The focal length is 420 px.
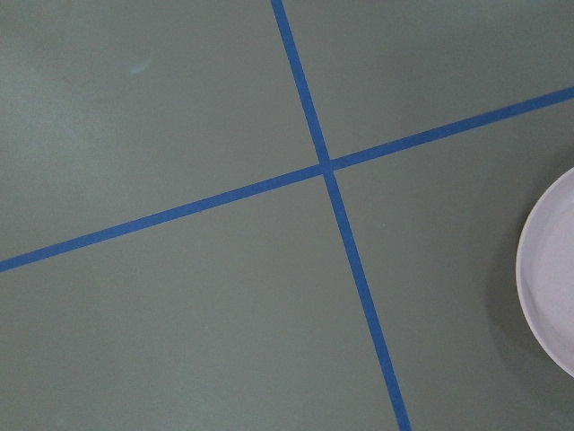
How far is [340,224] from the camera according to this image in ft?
1.24

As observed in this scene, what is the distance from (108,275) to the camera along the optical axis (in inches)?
15.62

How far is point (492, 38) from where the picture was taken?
0.37 meters

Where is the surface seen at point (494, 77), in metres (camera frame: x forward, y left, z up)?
(0.368, -0.184, 0.123)

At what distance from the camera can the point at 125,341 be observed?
393 millimetres

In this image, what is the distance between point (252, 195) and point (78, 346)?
0.22 m

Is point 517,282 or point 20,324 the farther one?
point 20,324

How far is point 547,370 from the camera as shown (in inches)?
14.03

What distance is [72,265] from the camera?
400mm

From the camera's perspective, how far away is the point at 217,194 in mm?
389

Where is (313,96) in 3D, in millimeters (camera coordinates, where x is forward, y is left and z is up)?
(383, -24, 111)

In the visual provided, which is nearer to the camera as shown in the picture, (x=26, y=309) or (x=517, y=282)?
(x=517, y=282)

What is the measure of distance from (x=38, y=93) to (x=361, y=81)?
315mm

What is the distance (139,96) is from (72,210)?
128mm

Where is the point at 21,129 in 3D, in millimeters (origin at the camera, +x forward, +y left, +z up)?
(410, 263, 86)

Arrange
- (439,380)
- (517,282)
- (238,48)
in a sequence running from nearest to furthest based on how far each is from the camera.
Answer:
(517,282) → (439,380) → (238,48)

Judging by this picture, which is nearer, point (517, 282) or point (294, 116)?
point (517, 282)

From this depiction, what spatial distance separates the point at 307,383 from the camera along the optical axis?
376mm

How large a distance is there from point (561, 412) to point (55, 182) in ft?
1.66

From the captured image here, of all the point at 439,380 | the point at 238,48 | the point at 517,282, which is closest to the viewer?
the point at 517,282

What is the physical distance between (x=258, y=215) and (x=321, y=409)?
184mm

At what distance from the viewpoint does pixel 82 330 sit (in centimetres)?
39.8

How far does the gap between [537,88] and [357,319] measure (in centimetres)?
25.8
